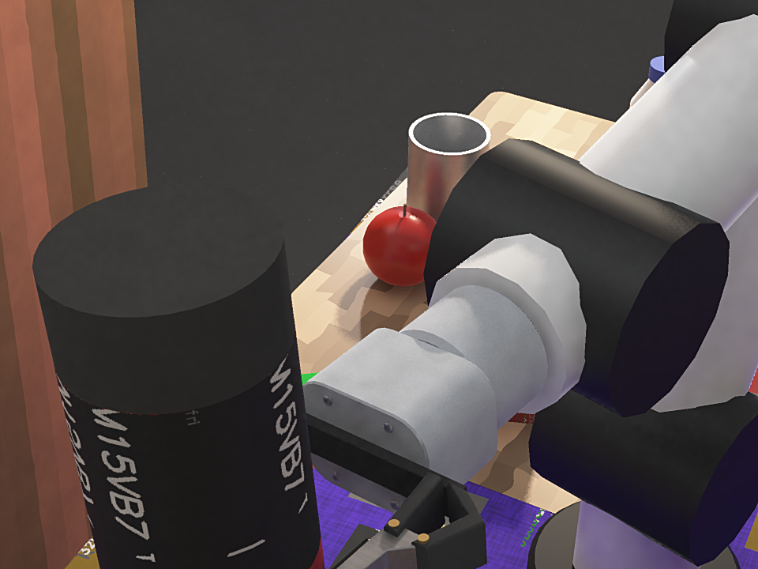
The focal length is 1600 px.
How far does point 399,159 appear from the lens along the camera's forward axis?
2.918 meters

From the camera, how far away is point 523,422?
1188 mm

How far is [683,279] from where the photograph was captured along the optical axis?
76.8cm

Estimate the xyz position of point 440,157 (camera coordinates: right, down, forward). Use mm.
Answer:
(51, -104, 1313)

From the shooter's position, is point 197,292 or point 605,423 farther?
point 605,423

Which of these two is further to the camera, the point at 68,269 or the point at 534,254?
the point at 534,254

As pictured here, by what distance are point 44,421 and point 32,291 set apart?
168mm

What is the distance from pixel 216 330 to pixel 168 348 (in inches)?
0.67

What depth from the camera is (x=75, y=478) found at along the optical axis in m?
1.810

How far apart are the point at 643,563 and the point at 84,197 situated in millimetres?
875

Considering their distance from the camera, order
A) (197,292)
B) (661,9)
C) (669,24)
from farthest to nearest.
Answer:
(661,9)
(669,24)
(197,292)

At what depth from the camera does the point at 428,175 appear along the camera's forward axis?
52.28 inches

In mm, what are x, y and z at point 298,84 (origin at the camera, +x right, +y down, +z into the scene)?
(-157, -391, 3134)

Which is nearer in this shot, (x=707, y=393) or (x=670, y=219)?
(x=670, y=219)

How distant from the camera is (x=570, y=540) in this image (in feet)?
3.423

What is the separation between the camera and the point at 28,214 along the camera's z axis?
1.573m

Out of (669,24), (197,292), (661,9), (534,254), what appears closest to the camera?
(197,292)

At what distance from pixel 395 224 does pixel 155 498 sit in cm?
74.3

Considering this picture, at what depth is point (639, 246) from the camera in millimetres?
745

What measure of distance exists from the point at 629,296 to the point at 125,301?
0.287m

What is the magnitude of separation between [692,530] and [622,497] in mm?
46

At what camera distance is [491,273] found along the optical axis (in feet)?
2.438

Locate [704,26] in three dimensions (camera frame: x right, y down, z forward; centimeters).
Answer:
(17.6, -13.9, 86.4)
